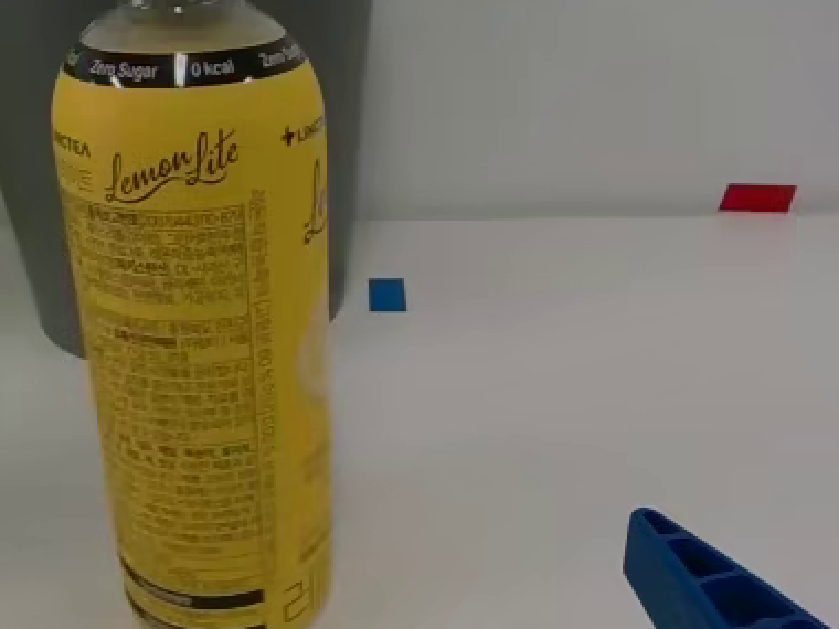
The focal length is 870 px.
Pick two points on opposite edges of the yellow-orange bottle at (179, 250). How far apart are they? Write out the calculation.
True size ≈ 5.9 cm
Opposite edges: (72, 256), (326, 244)
Size in pixels = √((326 − 72)² + (256 − 244)²) = 254 px
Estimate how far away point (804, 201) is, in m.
0.547
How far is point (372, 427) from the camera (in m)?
0.348
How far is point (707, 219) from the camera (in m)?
0.537
